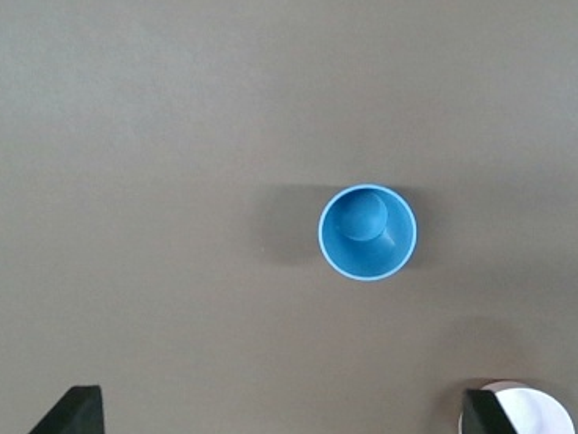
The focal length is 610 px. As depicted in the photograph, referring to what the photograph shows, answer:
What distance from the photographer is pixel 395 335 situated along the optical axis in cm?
64.3

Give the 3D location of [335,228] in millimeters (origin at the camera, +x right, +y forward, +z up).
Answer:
(47, 613, -11)

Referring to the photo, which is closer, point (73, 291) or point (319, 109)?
point (319, 109)

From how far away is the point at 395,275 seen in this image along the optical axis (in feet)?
2.075

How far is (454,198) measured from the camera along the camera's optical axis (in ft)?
2.028

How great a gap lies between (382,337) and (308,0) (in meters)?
0.353

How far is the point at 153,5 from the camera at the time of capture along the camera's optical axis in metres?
0.599

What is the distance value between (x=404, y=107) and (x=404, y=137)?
3.0cm

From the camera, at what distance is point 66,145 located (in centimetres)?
62.5

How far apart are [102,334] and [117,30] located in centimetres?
31.2

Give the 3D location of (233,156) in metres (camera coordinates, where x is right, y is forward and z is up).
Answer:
(-0.056, 0.620, 0.062)

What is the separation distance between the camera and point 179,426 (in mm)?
668

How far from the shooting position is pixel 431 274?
632 millimetres

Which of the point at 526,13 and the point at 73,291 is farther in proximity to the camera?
the point at 73,291

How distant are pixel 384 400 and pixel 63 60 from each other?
482 millimetres

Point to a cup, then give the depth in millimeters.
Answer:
(368, 233), 616 millimeters

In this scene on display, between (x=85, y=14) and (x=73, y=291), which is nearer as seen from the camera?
(x=85, y=14)

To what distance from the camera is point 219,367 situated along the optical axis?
2.152ft
